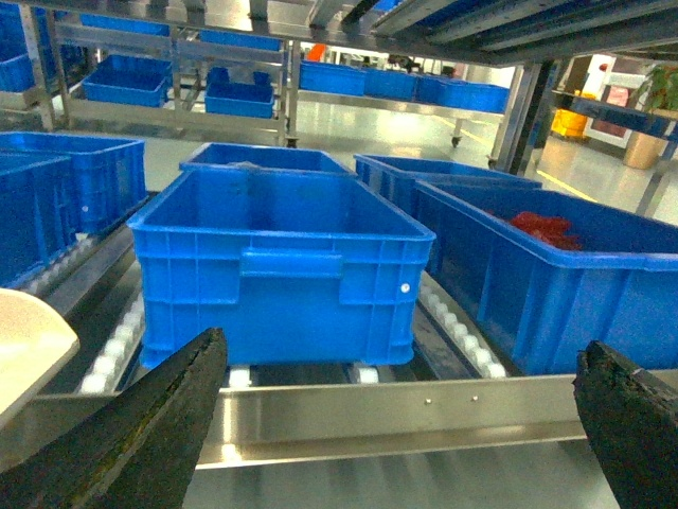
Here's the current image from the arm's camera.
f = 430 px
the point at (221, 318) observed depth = 17.9 inches
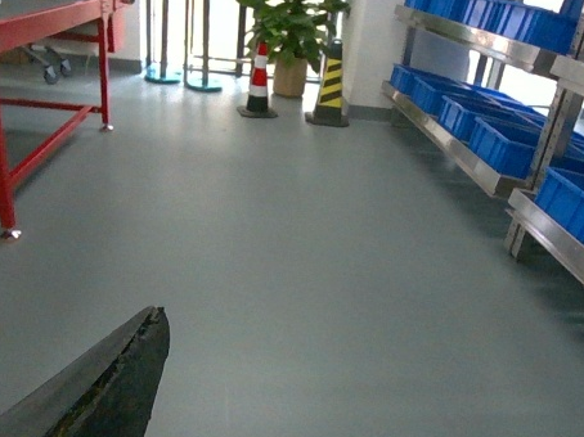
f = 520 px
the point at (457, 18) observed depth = 115.5 inches
